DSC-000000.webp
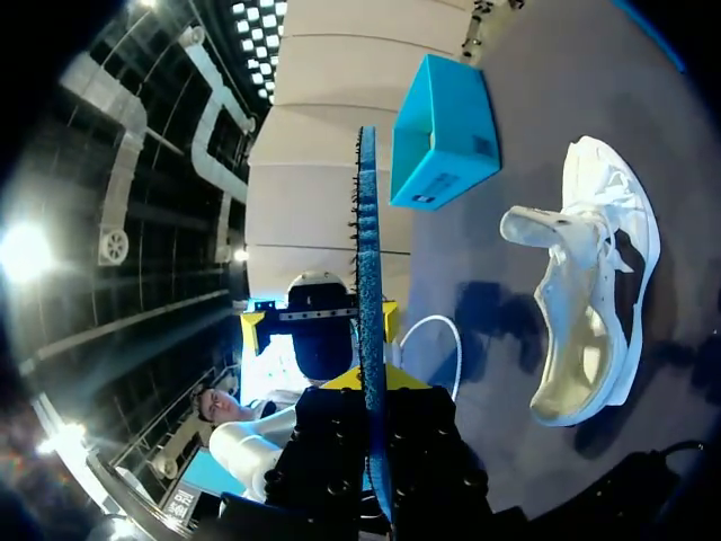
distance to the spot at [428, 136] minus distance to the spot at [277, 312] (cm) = 47.2
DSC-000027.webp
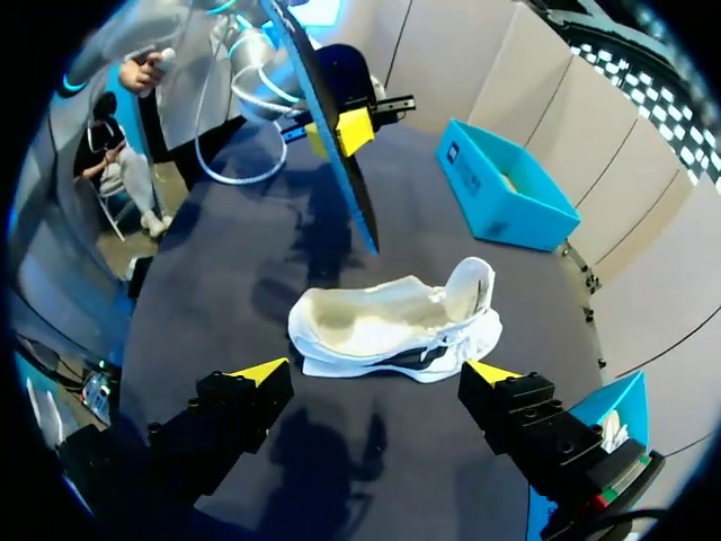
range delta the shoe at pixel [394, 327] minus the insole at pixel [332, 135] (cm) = 19.2
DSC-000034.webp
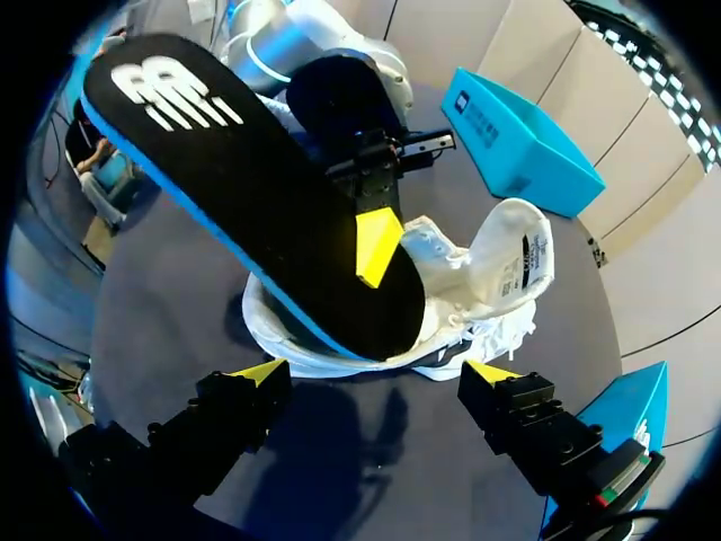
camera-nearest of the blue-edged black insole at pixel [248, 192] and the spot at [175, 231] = blue-edged black insole at pixel [248, 192]
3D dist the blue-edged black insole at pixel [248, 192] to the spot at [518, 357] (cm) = 31.9
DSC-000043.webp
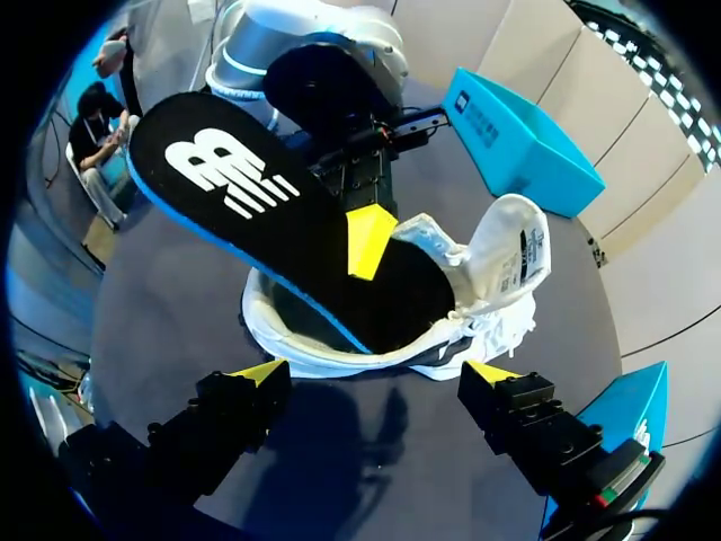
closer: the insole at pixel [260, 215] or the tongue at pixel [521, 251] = insole
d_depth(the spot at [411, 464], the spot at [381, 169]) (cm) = 5.1
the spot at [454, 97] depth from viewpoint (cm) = 44.2
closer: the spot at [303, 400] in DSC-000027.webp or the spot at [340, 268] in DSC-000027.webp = spot at [303, 400] in DSC-000027.webp
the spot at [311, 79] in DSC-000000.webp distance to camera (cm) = 159.4
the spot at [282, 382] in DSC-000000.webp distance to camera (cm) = 163.7
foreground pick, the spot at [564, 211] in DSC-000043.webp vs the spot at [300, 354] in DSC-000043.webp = spot at [300, 354] in DSC-000043.webp
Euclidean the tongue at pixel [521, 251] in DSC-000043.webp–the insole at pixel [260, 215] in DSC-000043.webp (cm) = 13.3
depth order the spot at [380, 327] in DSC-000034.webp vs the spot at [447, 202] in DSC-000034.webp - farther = spot at [447, 202] in DSC-000034.webp
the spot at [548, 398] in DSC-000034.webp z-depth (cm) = 6.3
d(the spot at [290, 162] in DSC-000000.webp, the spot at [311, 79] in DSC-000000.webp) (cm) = 96.3
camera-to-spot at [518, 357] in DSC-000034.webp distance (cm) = 25.3
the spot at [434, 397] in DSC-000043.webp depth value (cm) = 21.5
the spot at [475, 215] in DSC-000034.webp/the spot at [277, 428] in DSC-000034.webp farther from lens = spot at [475, 215] in DSC-000034.webp
